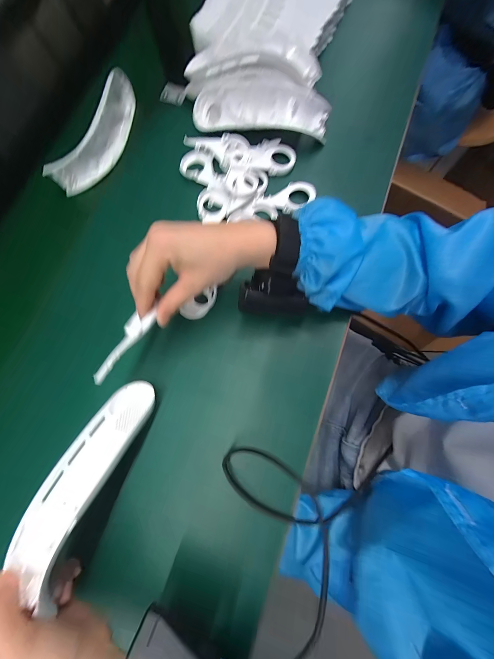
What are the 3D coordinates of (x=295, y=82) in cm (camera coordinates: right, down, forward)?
(6.2, -32.2, 33.3)

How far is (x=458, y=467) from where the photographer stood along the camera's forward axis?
231 millimetres

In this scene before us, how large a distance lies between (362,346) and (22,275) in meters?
0.60

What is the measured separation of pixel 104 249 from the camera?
1.388 ft

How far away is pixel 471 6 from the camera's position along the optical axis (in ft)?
1.62

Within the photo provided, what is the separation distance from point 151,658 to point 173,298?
0.924 ft

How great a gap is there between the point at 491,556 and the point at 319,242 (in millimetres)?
235

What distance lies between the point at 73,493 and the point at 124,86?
0.56 meters

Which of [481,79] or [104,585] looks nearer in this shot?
[104,585]

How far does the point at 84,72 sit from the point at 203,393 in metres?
0.64

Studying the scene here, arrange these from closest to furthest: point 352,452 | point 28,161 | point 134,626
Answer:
point 134,626, point 352,452, point 28,161

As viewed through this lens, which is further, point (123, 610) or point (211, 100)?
point (211, 100)

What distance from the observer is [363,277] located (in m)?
0.27

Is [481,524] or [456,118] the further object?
[456,118]

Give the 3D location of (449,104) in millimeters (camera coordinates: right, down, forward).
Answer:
(537, -596, 678)

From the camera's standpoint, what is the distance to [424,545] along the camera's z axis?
0.19 metres

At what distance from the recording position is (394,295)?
0.28 m

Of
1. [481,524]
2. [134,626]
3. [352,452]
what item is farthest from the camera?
[352,452]

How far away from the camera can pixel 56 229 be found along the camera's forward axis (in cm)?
39.9

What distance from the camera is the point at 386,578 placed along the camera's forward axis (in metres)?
0.21

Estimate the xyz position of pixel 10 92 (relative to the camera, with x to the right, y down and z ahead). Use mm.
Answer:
(-476, -476, 515)

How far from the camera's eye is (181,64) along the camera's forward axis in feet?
1.25

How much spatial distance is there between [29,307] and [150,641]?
0.45 metres
